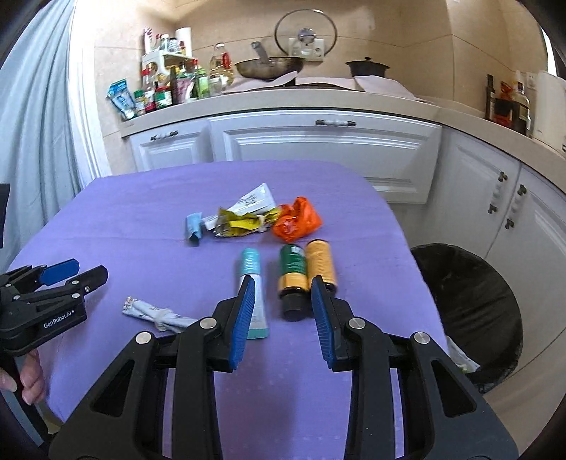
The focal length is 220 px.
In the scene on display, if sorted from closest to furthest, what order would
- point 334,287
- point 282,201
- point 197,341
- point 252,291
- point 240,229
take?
point 197,341 → point 252,291 → point 334,287 → point 240,229 → point 282,201

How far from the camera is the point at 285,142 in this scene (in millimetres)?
631

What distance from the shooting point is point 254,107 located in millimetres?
599

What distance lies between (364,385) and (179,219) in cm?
30.6

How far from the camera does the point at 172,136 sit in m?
0.65

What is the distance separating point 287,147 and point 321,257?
533mm

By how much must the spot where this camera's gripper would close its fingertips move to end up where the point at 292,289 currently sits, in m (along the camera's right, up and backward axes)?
(0.006, -0.010, -0.033)

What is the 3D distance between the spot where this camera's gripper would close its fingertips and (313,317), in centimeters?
4.9

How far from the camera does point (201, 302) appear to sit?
0.569ft

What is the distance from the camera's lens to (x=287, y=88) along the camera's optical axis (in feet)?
1.90

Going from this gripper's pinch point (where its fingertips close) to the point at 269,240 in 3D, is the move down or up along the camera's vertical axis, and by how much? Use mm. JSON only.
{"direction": "up", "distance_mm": 23}

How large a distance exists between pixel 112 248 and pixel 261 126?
0.53m

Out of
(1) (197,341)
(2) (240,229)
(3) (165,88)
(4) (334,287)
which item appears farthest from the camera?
(3) (165,88)

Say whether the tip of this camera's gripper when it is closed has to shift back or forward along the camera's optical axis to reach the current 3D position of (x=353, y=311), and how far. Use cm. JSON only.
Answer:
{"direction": "forward", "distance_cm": 2.9}

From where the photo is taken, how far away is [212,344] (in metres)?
0.07

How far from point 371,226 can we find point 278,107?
519 millimetres

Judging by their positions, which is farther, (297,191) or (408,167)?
(408,167)

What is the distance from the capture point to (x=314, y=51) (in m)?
0.84

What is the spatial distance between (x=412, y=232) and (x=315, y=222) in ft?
2.59

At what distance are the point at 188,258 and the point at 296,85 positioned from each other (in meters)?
0.66

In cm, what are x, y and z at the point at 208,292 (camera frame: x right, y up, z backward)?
(-6.8, -5.8, -18.3)

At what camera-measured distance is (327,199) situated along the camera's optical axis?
0.32 metres

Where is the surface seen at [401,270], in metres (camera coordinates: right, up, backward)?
(0.115, -0.042, -0.188)

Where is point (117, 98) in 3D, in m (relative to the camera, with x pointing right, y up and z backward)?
(-0.654, 0.510, -0.554)

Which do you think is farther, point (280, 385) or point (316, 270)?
point (316, 270)

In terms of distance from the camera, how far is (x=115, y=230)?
0.905 ft

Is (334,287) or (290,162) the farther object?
(290,162)
